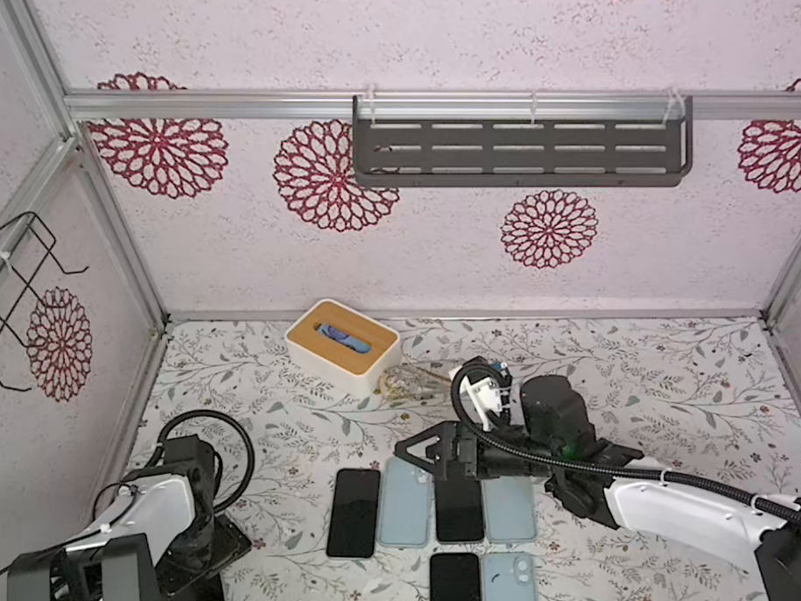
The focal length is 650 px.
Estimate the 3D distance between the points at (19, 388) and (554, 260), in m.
0.860
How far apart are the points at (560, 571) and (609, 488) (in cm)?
32.7
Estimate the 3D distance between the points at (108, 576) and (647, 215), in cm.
98.5
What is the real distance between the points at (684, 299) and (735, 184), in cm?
25.4
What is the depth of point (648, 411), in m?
1.103
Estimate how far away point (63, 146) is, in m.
0.940
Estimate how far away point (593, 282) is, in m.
1.239
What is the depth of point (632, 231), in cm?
115.2
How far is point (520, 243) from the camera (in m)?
1.173
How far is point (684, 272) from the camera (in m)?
1.223
